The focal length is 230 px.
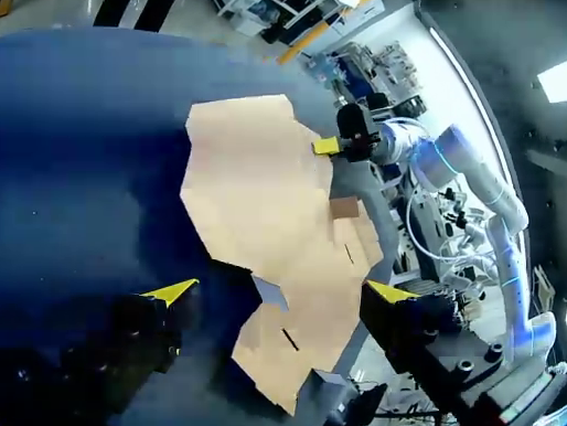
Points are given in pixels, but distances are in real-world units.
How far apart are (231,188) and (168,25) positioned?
7.009 ft

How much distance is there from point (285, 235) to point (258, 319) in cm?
11.0

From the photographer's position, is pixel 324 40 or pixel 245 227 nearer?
pixel 245 227

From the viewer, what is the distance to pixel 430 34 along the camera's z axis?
3.003 m

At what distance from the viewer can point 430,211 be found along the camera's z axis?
1.917m

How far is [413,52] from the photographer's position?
11.116 ft

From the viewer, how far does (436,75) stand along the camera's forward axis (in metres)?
3.331

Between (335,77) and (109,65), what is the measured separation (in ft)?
12.186

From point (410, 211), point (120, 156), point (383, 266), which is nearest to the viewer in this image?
point (120, 156)

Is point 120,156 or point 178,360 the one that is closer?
point 178,360

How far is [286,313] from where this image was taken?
0.893ft

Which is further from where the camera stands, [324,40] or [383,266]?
[324,40]

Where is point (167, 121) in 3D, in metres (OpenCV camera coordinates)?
(-0.145, -0.112, 0.248)

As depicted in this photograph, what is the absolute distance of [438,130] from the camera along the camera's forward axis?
12.211ft

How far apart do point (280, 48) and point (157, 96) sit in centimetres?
358.0

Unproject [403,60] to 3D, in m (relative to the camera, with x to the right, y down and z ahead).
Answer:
(2.477, -3.095, 3.554)

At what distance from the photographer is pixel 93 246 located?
0.488 ft

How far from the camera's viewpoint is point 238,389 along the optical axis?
0.626ft

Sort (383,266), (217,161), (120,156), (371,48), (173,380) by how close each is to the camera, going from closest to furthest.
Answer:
(173,380)
(120,156)
(217,161)
(383,266)
(371,48)

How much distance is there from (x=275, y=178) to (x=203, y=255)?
13.3cm

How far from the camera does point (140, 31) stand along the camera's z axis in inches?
9.56

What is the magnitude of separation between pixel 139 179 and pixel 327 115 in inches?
24.30

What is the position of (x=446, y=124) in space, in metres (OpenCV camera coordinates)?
(3.276, -1.730, 3.589)
